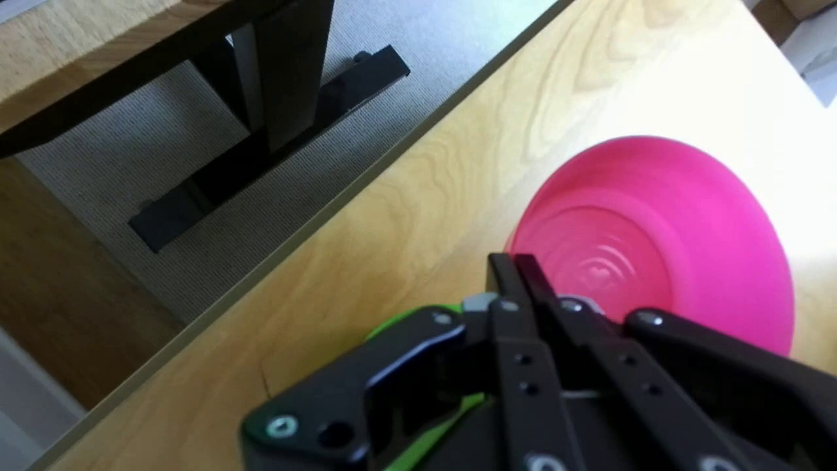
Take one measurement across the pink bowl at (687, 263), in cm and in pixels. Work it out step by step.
Actual span ≈ 9.9 cm
Opposite edges: (527, 207), (786, 259)
Span in pixels = √((786 − 527)² + (259 − 207)²) = 264 px
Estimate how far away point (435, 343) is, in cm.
11.1
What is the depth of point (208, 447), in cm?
26.1
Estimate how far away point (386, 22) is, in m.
1.116
